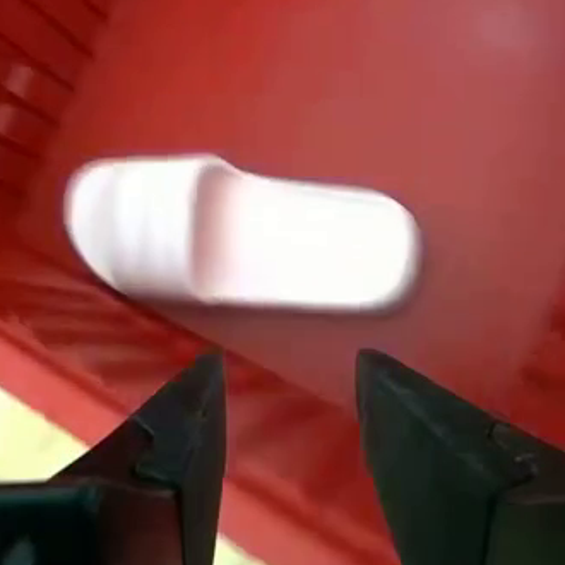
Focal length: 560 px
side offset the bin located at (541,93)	Right: 178 millimetres
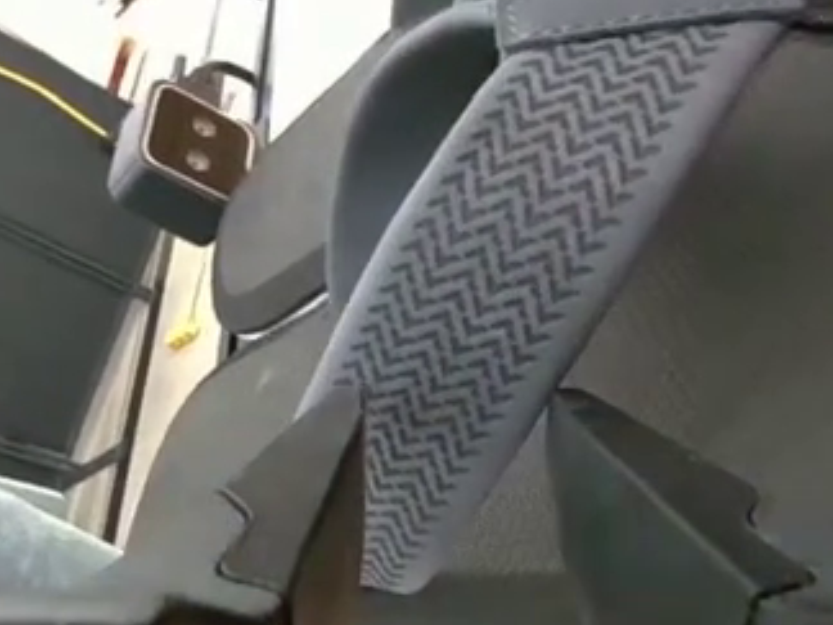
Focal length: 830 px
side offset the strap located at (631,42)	Right: 20 millimetres
